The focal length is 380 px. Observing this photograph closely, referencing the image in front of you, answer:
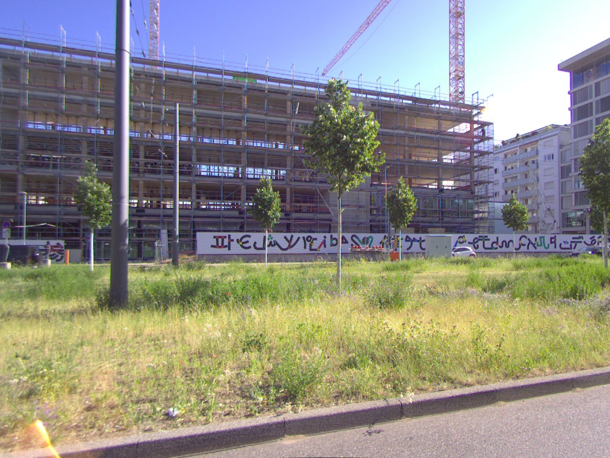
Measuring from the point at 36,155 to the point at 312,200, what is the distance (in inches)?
1320

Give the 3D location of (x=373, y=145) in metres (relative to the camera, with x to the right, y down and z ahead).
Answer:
(1.75, -2.03, 9.44)

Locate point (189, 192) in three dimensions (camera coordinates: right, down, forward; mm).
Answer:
(-14220, -4285, 47582)

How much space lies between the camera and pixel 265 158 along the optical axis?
143ft

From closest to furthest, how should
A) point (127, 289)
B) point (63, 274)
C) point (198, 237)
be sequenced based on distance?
point (127, 289) → point (63, 274) → point (198, 237)

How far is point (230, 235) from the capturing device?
3722 centimetres

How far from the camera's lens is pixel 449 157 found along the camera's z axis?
52016 millimetres

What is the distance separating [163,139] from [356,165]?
36.5m

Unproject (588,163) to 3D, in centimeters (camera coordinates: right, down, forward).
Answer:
(946, -210, 1197)

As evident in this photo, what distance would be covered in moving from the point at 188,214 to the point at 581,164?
124ft

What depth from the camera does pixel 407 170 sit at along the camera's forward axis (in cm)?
5548

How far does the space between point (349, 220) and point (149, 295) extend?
38.4 m

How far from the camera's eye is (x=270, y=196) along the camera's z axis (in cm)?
2440

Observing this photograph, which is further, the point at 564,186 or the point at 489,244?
the point at 564,186

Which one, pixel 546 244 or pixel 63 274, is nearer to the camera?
pixel 63 274

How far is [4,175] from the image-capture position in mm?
41537

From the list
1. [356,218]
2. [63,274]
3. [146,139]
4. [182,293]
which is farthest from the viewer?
[356,218]

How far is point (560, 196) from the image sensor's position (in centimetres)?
7559

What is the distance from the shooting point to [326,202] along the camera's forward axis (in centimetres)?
4525

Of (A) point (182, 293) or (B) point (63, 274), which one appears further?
(B) point (63, 274)

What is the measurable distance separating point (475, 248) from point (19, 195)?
46.3 m

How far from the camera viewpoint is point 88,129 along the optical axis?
40.9 metres

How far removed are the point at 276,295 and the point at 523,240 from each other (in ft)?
145
